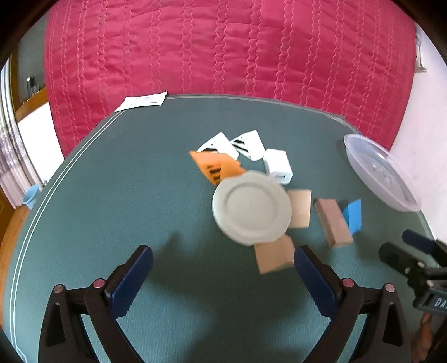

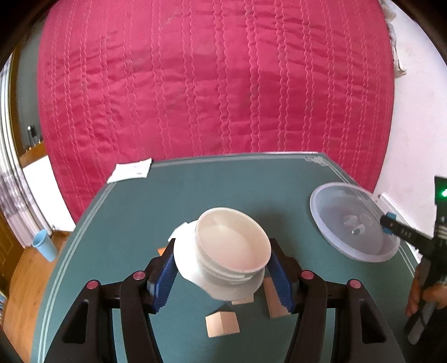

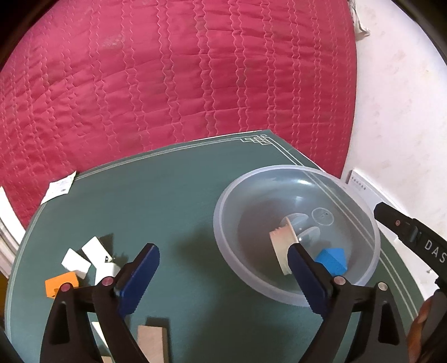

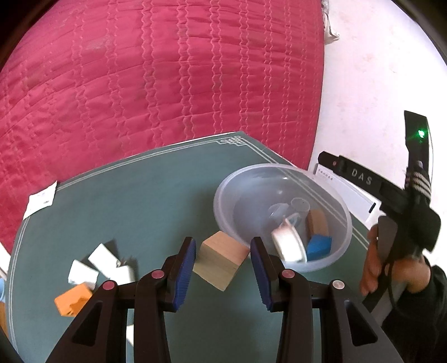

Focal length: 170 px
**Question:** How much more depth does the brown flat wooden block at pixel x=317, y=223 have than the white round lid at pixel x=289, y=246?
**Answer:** Around 65 millimetres

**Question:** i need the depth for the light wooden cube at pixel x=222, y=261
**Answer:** Around 105 millimetres

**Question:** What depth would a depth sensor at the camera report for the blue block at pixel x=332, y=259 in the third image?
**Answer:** Around 143 millimetres

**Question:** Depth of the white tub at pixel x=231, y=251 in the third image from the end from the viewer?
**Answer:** Around 92 millimetres

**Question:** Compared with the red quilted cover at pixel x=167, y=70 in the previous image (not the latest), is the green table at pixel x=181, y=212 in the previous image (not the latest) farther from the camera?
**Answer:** No

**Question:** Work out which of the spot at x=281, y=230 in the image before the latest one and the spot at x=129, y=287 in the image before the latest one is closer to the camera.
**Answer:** The spot at x=129, y=287 in the image before the latest one

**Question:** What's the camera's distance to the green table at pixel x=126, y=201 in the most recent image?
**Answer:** Around 297 millimetres

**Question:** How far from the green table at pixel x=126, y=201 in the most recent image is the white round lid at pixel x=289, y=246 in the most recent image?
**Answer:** Around 295 millimetres

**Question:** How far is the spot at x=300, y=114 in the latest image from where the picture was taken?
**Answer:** Around 661 millimetres

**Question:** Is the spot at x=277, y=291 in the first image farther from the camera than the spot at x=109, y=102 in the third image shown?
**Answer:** No

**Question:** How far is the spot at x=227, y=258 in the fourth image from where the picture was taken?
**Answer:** Around 103 millimetres

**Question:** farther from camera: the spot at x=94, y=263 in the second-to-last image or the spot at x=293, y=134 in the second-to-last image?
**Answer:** The spot at x=293, y=134 in the second-to-last image

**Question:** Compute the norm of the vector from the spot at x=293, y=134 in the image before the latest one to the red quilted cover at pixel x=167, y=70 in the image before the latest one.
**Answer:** Around 459 millimetres

